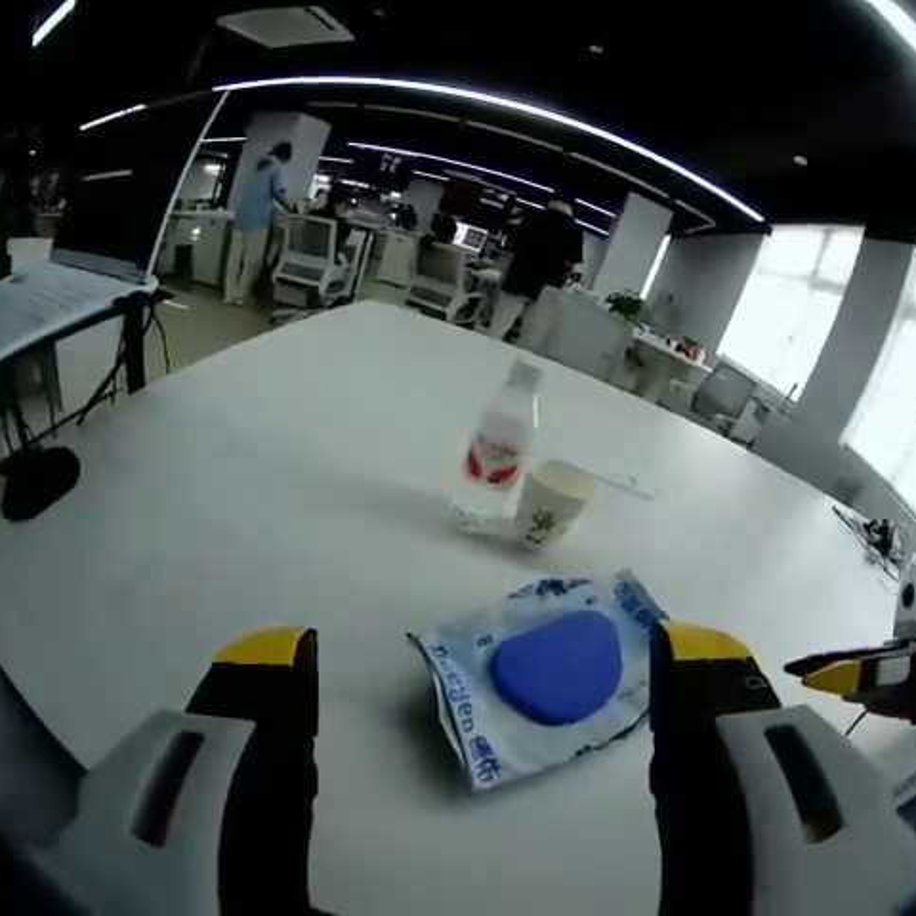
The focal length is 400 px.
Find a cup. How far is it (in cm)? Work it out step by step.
Position in the image: (558, 487)
Endpoints: (523, 545), (571, 465)
Apparent size = √((571 − 523)² + (545 − 465)²) = 93 px
Physical size ≈ 9.5 cm
Distance = focal length × physical size / apparent size = 400 × 9.5 / 93 = 40.9 cm
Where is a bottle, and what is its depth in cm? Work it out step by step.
Position in the image: (495, 462)
Endpoints: (474, 436), (525, 458)
Apparent size = √((525 − 474)² + (458 − 436)²) = 56 px
Physical size ≈ 4.8 cm
Distance = focal length × physical size / apparent size = 400 × 4.8 / 56 = 34.3 cm
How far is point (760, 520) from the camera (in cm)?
67.9
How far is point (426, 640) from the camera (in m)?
0.214
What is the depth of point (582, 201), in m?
5.119
